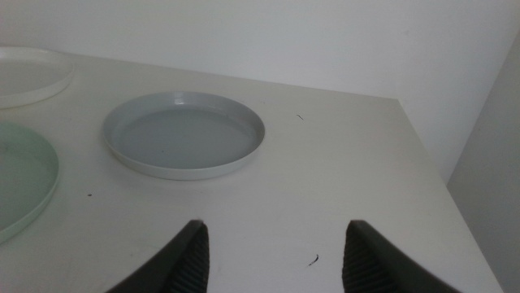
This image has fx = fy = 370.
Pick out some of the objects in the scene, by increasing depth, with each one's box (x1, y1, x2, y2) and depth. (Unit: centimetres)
white plate: [0, 122, 58, 243], 36.2 cm
white plate: [103, 92, 265, 180], 44.4 cm
white plate: [0, 47, 74, 108], 53.5 cm

